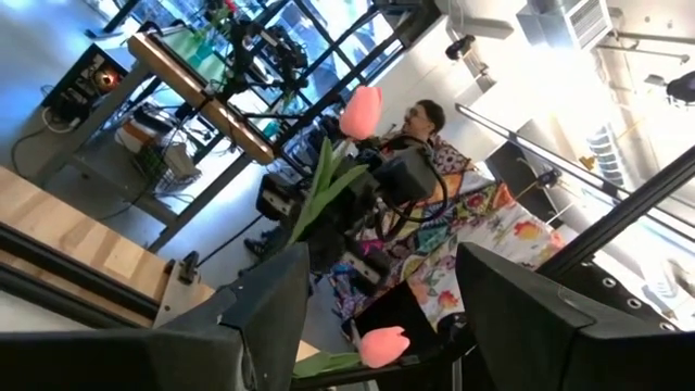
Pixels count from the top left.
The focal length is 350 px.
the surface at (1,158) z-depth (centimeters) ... 152.7
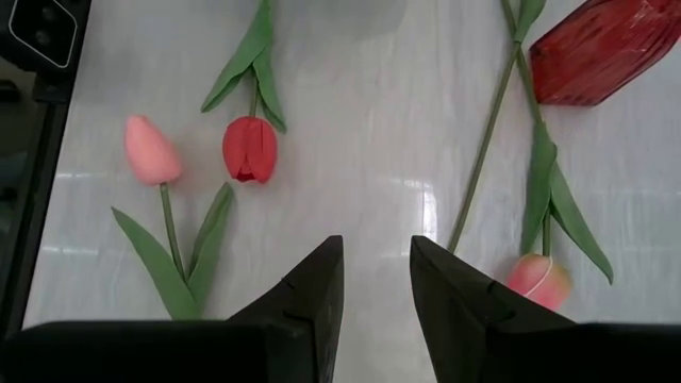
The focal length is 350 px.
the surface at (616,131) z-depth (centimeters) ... 26.9
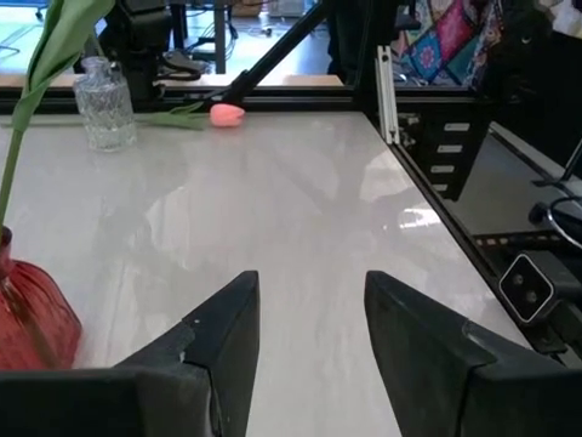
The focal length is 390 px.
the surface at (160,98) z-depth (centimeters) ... 60.6
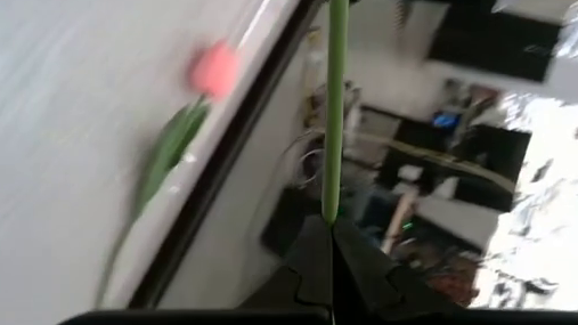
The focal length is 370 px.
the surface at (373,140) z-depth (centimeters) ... 330.9
